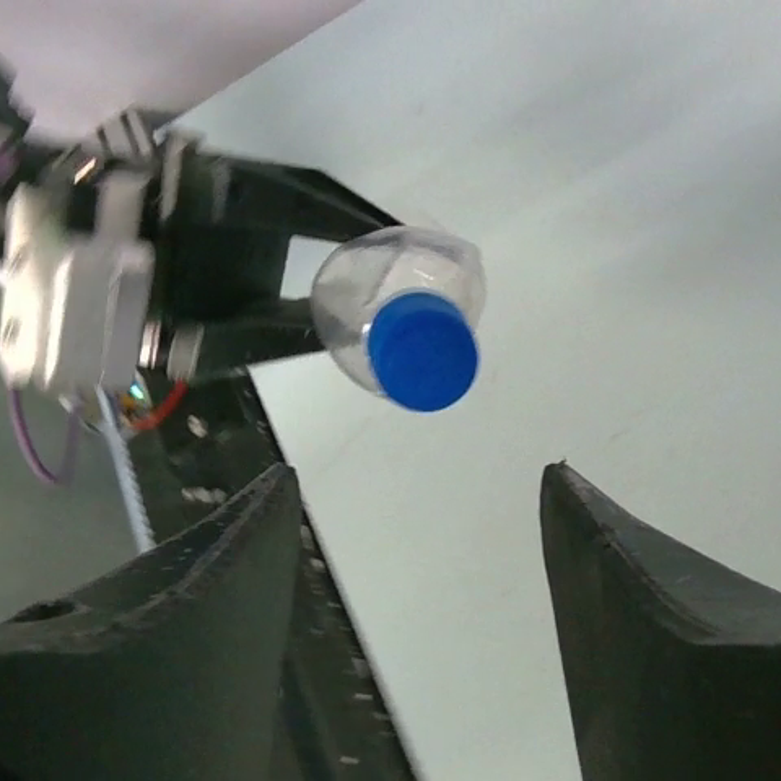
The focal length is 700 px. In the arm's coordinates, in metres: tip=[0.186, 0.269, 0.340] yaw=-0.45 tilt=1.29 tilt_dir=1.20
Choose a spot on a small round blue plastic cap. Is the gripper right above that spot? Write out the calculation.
Small round blue plastic cap: at (423, 349)
Going straight down, the gripper lands at: (584, 612)
Gap right in the picture ~ -0.005 m
Gap up in the picture ~ 0.040 m
Picture right, in the arm's axes = (cos(yaw), sin(yaw)) = (cos(-0.45), sin(-0.45)) = (0.900, -0.435)
Picture up, in the arm's axes = (-sin(yaw), cos(yaw)) = (0.435, 0.900)
Move = gap right * picture right + gap up * picture up = -0.005 * (0.900, -0.435) + 0.040 * (0.435, 0.900) = (0.013, 0.038) m
Target = tip + move = (0.186, 0.269) + (0.013, 0.038) = (0.199, 0.307) m
Length of the move = sqrt(0.013**2 + 0.038**2) = 0.040 m
Lined up (within 0.02 m)? 0.040 >= 0.02, so no
